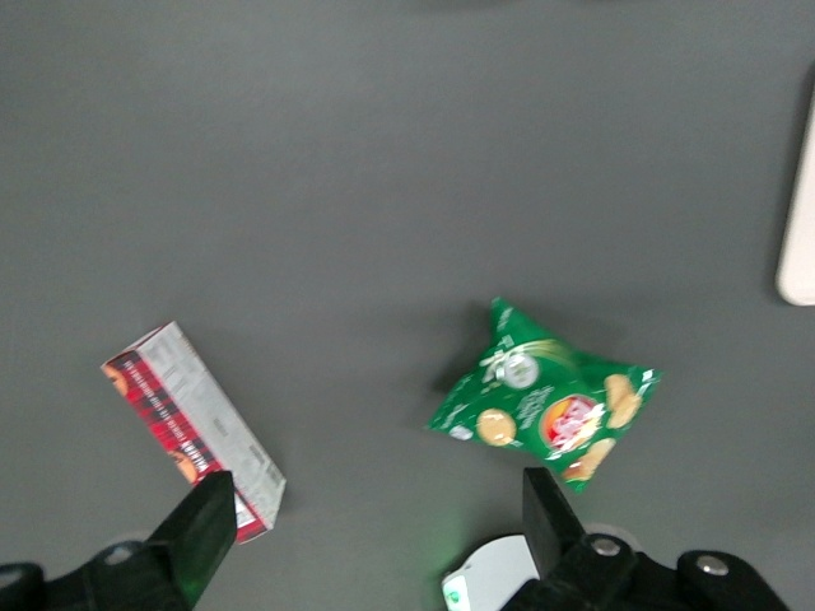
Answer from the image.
| gripper tip distance to the box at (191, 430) | 41 cm |
